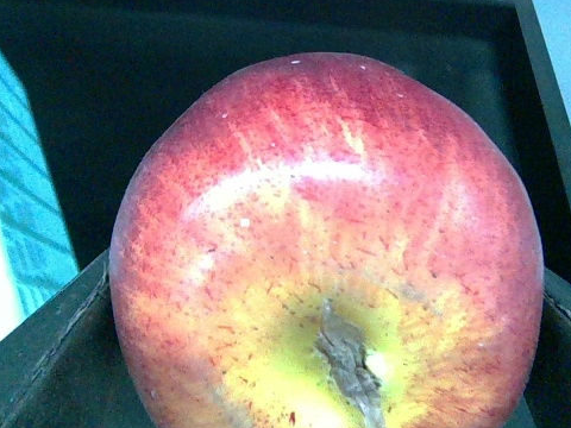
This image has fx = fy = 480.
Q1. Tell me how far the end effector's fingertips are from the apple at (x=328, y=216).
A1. About 4.4cm

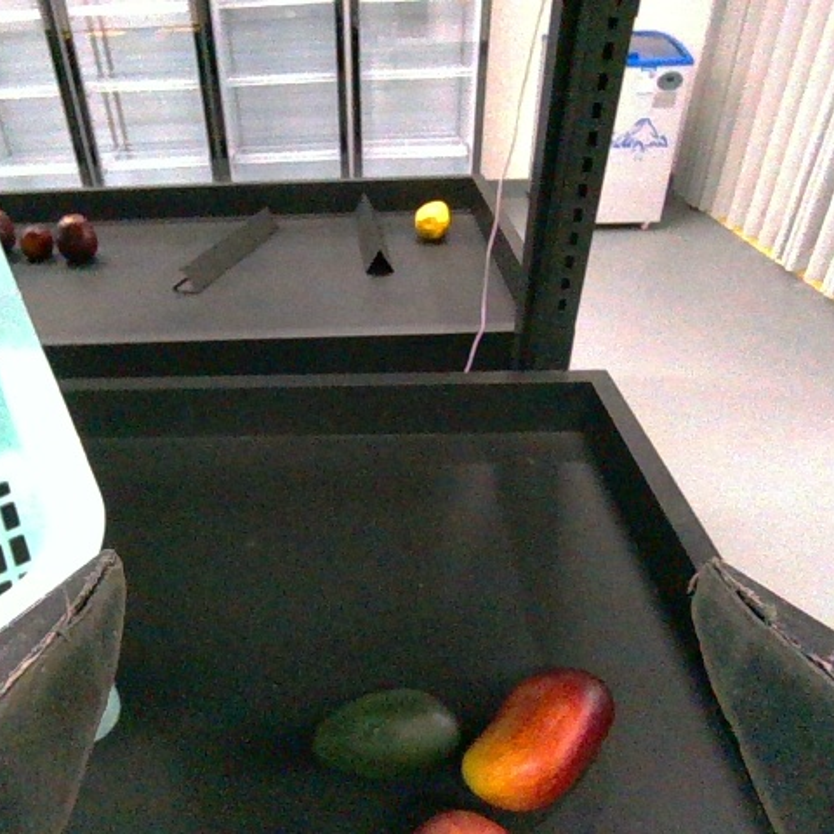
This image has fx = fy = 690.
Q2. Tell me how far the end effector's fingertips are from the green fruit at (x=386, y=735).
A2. About 40.2cm

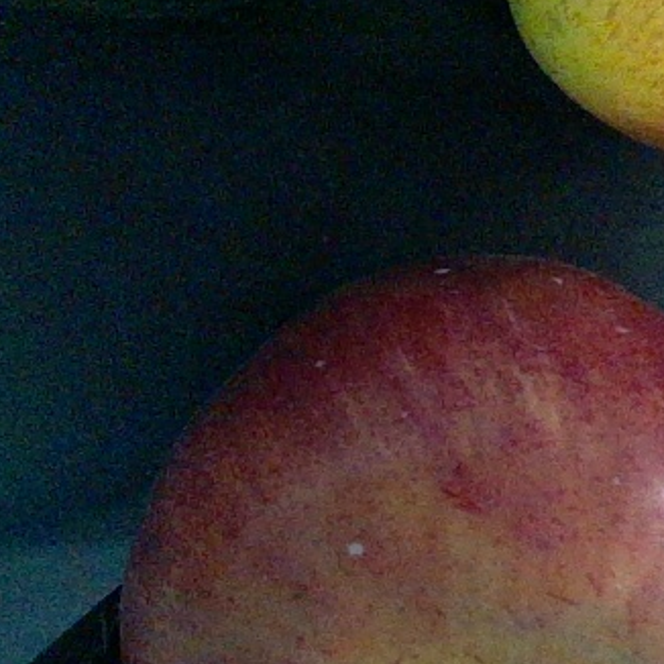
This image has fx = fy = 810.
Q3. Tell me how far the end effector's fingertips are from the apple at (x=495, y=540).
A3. About 4.2cm

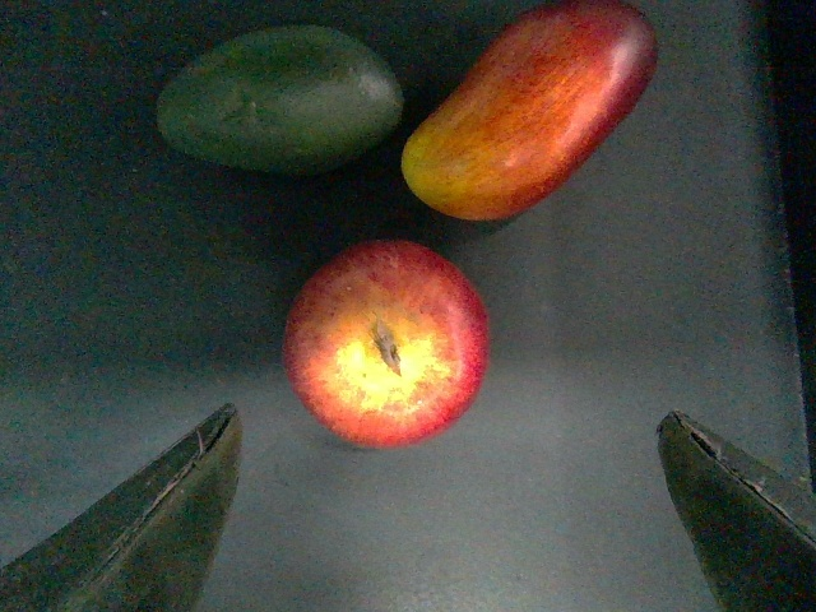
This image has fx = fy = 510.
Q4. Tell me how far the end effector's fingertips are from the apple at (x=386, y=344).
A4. About 6.6cm

